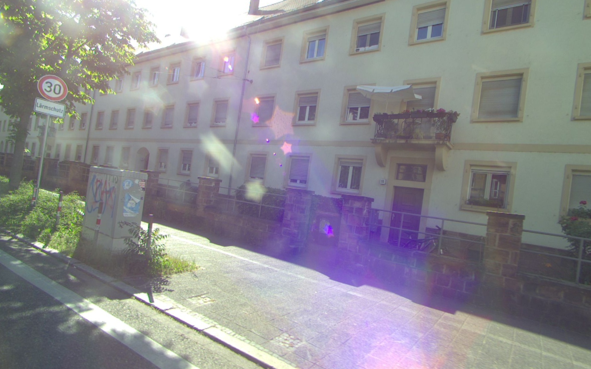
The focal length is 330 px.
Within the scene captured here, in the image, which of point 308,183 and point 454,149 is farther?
point 308,183

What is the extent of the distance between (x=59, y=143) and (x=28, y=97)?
3129 centimetres

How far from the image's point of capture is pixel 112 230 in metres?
6.08

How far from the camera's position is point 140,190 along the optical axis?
6.30m

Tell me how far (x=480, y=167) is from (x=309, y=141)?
7274 millimetres

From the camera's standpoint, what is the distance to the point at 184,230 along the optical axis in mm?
9600

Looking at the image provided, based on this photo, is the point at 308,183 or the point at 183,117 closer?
the point at 308,183

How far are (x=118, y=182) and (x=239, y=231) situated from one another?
3878mm

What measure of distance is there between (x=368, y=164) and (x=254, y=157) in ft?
22.1

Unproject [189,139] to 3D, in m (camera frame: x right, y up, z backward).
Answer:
(-6.84, 2.77, -21.28)

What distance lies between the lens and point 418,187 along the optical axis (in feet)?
40.9

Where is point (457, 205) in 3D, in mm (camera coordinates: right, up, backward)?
(5727, -734, -11649)

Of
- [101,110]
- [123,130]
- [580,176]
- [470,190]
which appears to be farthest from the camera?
[101,110]

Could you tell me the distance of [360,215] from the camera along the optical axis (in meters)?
7.26

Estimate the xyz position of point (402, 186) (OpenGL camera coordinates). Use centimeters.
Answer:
(420, -9, -1292)

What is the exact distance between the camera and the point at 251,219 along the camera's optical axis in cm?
906

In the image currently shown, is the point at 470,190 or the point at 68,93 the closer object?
the point at 68,93

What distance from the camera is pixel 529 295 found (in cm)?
537

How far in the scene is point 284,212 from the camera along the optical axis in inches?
342

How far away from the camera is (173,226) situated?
33.7 ft

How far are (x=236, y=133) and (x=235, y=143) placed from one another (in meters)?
0.55

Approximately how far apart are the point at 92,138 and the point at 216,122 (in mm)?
16834

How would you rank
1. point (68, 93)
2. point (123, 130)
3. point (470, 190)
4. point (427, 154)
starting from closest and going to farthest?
point (68, 93) < point (470, 190) < point (427, 154) < point (123, 130)
